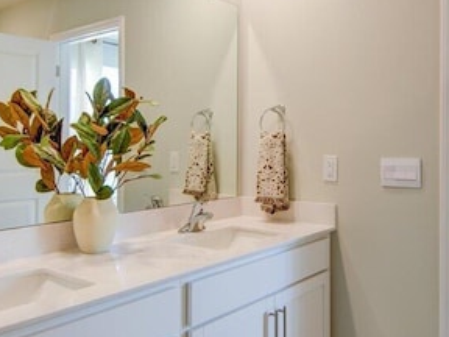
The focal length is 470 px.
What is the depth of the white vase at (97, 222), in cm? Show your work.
Opposite edges: (93, 197), (93, 254)
Real size ≈ 19.6 cm
Apparent size = 254 − 197 = 57 px
Distance = focal length × real size / apparent size = 470 × 19.6 / 57 = 161.6 cm
